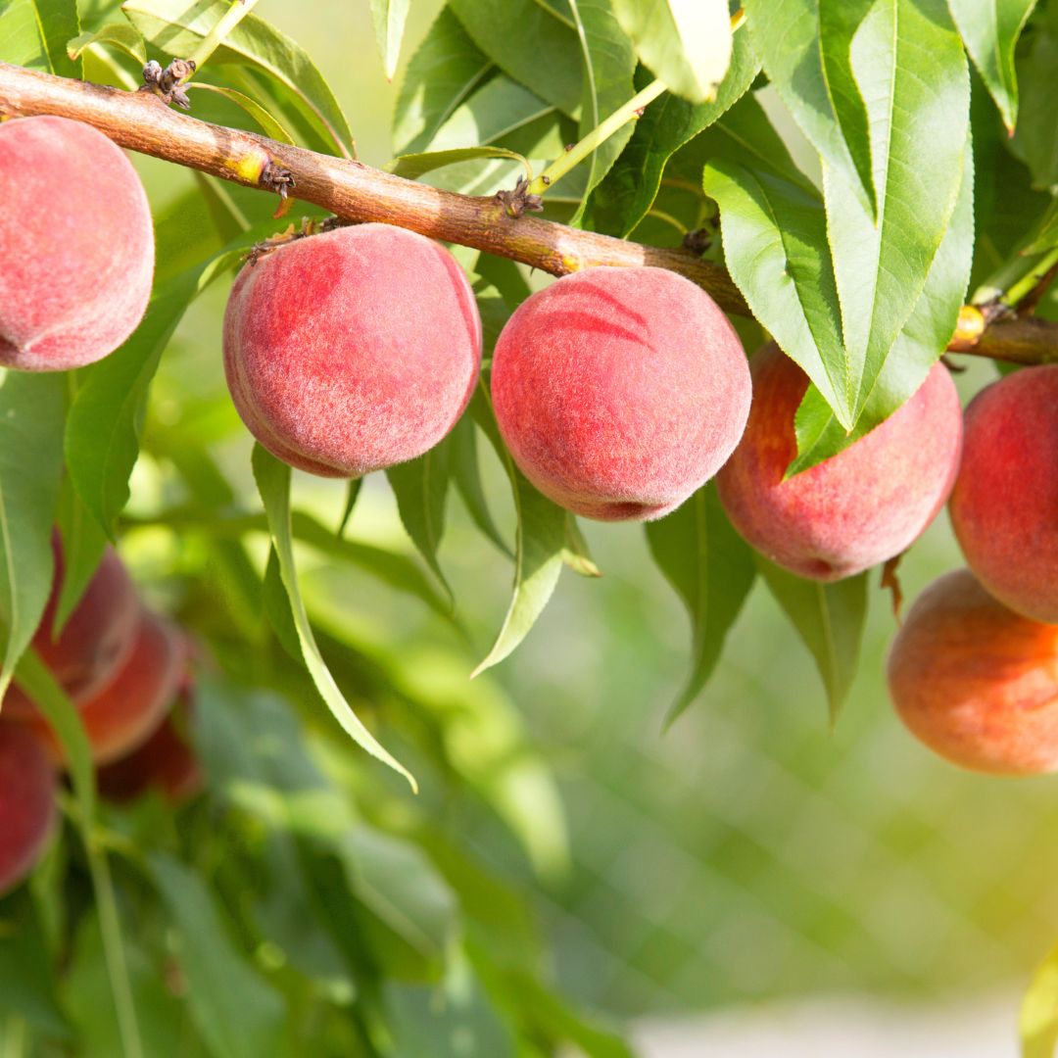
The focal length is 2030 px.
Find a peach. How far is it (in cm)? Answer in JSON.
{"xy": [619, 391], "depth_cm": 51.7}
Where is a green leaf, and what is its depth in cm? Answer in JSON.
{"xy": [310, 650], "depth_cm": 55.4}
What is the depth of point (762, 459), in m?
0.578
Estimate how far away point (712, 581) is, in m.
0.691
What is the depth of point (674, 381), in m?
0.517
